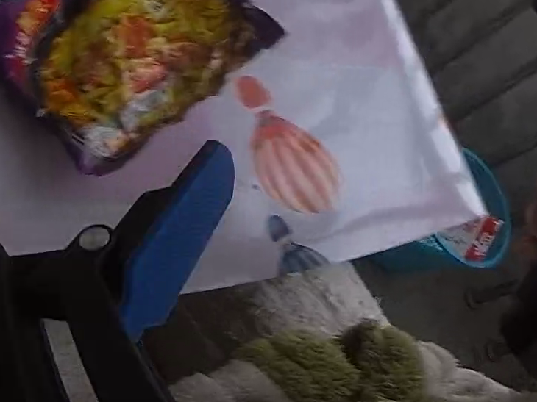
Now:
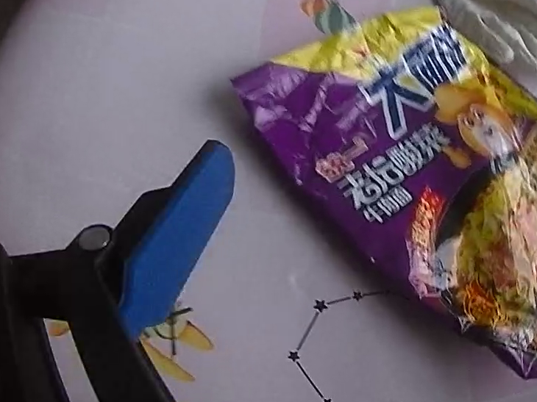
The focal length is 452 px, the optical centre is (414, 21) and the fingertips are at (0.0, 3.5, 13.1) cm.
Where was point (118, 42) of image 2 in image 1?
out of view
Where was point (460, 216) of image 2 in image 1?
[71, 15]
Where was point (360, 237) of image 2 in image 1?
out of view
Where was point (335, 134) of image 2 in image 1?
out of view
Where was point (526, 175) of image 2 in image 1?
out of view
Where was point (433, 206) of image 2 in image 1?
[49, 2]
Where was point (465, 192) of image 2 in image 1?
out of view
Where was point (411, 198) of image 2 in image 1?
out of view
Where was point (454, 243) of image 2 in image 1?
[56, 38]
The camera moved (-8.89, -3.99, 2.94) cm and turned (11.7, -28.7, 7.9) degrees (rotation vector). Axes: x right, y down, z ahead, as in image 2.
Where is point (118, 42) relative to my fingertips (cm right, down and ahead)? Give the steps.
Same point in image 1: out of view, so can't triangulate
Estimated depth ≈ 22.1 cm
Right of the camera ≈ -17.2 cm
Down from the camera ≈ 1.2 cm
From the fingertips = (right, down, depth) - fingertips = (-17.2, 1.2, 22.1) - (0.0, 3.5, 13.1) = (-17.2, -2.3, 9.0) cm
Would closing now pinch that exact spot? no
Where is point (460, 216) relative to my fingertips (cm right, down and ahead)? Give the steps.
Same point in image 1: (71, 15)
Lens distortion: too large to triangulate
Estimated depth ≈ 21.1 cm
Right of the camera ≈ 2.3 cm
Down from the camera ≈ 9.8 cm
From the fingertips = (right, down, depth) - fingertips = (2.3, 9.8, 21.1) - (0.0, 3.5, 13.1) = (2.3, 6.3, 8.0) cm
Would closing now pinch that exact spot? no
